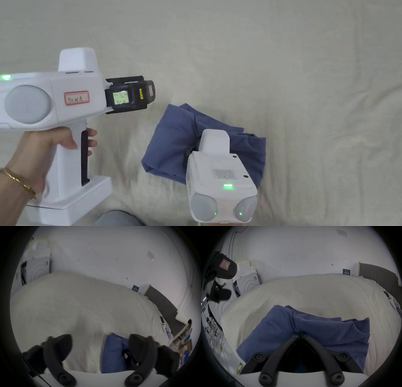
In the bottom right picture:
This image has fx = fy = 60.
[INFO] the surface at (x=333, y=325) z-depth: 4 in
[INFO] the shirt at (x=314, y=330) z-depth: 4 in
[INFO] the surface at (x=286, y=327) z-depth: 4 in
[INFO] the surface at (x=269, y=304) z-depth: 9 in
[INFO] the surface at (x=335, y=332) z-depth: 4 in
